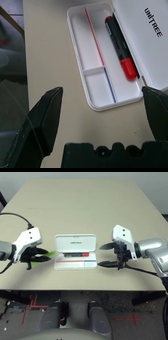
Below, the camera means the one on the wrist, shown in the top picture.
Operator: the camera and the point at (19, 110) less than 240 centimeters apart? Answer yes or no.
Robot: Yes.
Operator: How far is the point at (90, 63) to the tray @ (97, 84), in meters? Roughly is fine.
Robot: Approx. 0.04 meters.
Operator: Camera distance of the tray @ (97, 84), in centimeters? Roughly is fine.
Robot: Approx. 21 centimeters.
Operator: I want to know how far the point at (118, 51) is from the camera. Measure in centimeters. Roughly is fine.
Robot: Approx. 22 centimeters.
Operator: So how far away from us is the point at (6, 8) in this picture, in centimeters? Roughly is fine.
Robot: Approx. 131 centimeters.
